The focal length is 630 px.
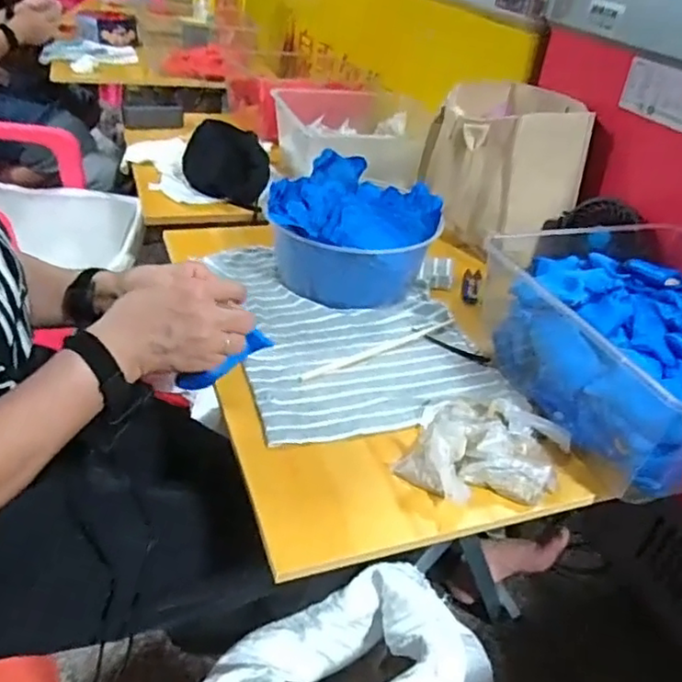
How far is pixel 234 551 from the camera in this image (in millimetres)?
658

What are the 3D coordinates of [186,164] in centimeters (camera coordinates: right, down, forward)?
(-32.3, -36.9, 131.9)

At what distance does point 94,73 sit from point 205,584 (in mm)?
2093

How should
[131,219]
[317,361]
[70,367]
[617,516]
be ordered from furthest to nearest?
[131,219], [617,516], [317,361], [70,367]

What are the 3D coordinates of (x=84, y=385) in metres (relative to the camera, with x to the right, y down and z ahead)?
(-0.211, 0.037, 0.520)

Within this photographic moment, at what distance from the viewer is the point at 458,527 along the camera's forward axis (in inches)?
21.58

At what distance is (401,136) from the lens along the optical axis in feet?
5.057

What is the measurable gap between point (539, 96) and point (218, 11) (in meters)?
1.877

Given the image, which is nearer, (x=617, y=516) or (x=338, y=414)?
(x=338, y=414)

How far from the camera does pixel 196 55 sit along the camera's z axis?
235.4 centimetres

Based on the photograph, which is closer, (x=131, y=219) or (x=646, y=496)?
(x=646, y=496)

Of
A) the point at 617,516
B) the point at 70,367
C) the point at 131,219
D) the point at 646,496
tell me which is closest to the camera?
the point at 70,367

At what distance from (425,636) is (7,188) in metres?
1.464

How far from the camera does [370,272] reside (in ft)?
2.715

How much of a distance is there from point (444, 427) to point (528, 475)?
0.088m

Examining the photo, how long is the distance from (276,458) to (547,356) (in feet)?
1.012

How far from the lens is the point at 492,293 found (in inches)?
30.32

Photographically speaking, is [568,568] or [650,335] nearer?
[650,335]

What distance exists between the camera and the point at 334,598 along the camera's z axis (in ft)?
2.406

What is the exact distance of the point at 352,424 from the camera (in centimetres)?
63.9

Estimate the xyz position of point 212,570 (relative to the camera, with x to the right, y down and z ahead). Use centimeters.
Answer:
(-13.0, 23.3, 64.3)

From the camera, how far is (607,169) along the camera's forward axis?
3.391 ft

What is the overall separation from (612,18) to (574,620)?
1.118 metres
